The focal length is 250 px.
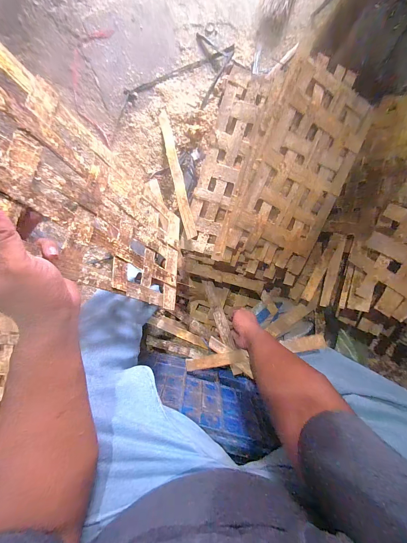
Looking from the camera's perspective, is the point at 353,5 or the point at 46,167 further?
the point at 353,5

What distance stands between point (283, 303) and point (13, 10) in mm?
1107

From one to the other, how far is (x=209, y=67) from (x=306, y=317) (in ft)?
2.61

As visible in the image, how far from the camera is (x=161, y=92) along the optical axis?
0.73 m

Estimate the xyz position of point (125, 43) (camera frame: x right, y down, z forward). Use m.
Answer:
(-0.223, -0.653, 0.705)

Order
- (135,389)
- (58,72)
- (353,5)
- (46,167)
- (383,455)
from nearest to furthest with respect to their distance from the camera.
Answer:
(383,455) → (46,167) → (135,389) → (353,5) → (58,72)

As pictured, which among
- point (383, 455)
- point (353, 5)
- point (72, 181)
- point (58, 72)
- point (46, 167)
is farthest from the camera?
point (58, 72)

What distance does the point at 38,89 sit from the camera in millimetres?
297

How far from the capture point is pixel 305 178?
593 mm

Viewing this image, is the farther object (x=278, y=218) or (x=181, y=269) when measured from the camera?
(x=181, y=269)

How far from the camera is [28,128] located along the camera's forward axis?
0.28 m

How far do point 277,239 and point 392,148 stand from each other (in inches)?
15.28

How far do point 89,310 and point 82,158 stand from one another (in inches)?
10.30

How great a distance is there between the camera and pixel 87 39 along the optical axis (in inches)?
27.67

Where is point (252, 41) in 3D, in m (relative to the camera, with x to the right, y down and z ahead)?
(0.144, -0.672, 0.720)

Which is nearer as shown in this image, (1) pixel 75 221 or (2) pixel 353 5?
(1) pixel 75 221

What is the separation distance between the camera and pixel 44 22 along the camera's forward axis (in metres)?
0.69

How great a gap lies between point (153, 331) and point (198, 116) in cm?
66.7

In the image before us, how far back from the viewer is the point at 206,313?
760mm

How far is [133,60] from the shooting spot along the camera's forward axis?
2.339 ft

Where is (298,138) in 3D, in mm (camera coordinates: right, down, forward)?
(219, -307, 570)

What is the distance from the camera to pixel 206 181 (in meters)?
0.61
